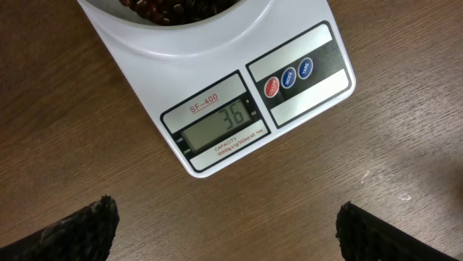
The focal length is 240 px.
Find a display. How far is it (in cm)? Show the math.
Pixel: (232, 116)
Endpoints: (186, 142), (246, 109)
Apparent span = sqrt((246 - 186)^2 + (142 - 109)^2) = 68 px
Real span: about 5.2 cm
Distance = focal length * real span / apparent span = 240 * 5.2 / 68 = 18.4 cm
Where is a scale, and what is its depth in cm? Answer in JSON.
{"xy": [236, 75], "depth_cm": 17.2}
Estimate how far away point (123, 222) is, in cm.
20.8
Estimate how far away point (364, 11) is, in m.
0.192
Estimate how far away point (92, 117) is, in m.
0.193
